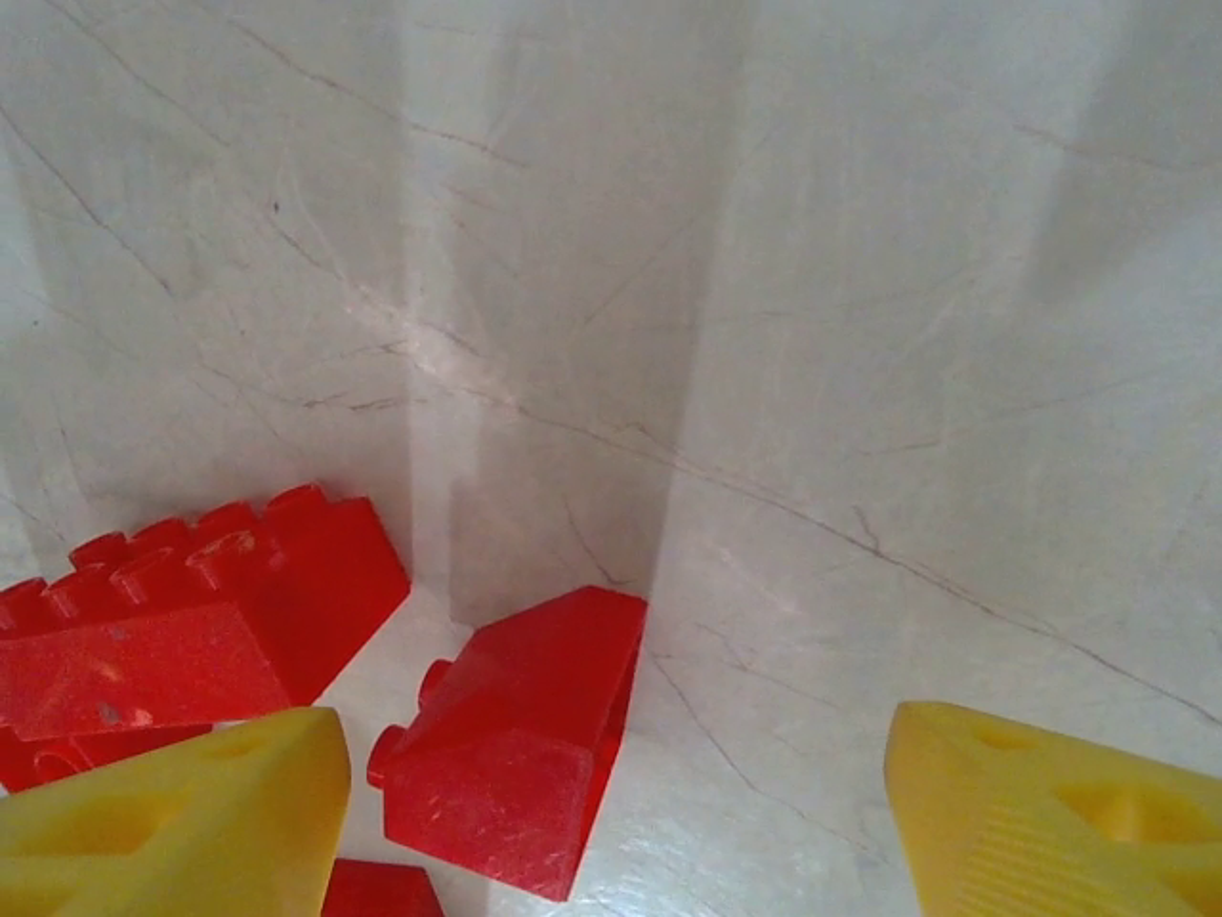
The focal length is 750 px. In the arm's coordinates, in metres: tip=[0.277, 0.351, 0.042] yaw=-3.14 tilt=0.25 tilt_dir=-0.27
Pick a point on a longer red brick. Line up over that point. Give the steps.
Longer red brick: at (193, 619)
Going straight down, the gripper lands at: (625, 710)
Offset right in the image ≈ -0.057 m
Offset up in the image ≈ 0.011 m
Image right, in the arm's axes = (cos(yaw), sin(yaw)) = (cos(-3.14), sin(-3.14)) = (-1.000, -0.002)
Image up, in the arm's axes = (-sin(yaw), cos(yaw)) = (0.002, -1.000)
Move = offset right * image right + offset up * image up = -0.057 * (-1.000, -0.002) + 0.011 * (0.002, -1.000) = (0.057, -0.011) m
Goal = tip + move = (0.277, 0.351) + (0.057, -0.011) = (0.334, 0.340) m
Distance to move = sqrt(0.057^2 + (-0.011)^2) = 0.058 m
Lined up to begin with (within 0.02 m)? 0.058 >= 0.02, so no
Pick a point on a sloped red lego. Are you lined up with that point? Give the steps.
Sloped red lego: at (506, 734)
Going straight down, the gripper lands at: (625, 710)
Offset right in the image ≈ -0.014 m
Offset up in the image ≈ -0.001 m
Image right, in the arm's axes = (cos(yaw), sin(yaw)) = (cos(-3.14), sin(-3.14)) = (-1.000, -0.002)
Image up, in the arm's axes = (-sin(yaw), cos(yaw)) = (0.002, -1.000)
Move = offset right * image right + offset up * image up = -0.014 * (-1.000, -0.002) + (-0.001) * (0.002, -1.000) = (0.014, 0.001) m
Goal = tip + move = (0.277, 0.351) + (0.014, 0.001) = (0.291, 0.352) m
Distance to move = sqrt(0.014^2 + 0.001^2) = 0.014 m
Lined up (within 0.02 m)? 0.014 < 0.02, so yes
